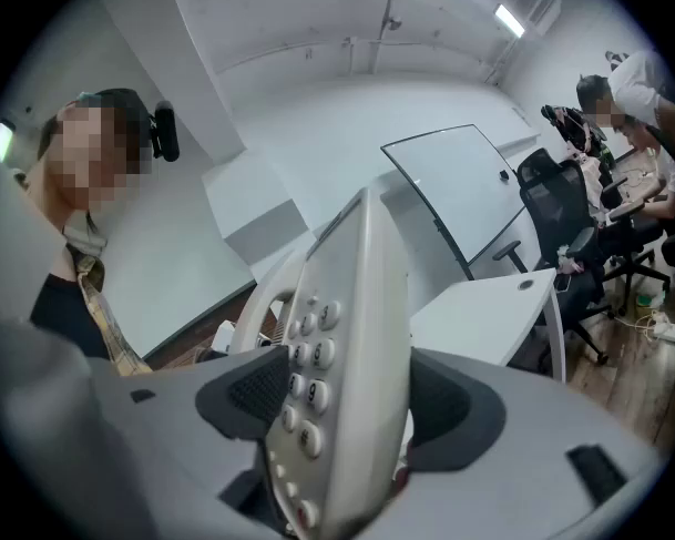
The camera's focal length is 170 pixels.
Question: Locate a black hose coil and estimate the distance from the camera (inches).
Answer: Not in frame.

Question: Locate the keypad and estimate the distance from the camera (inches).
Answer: (310, 374), 3.1 in

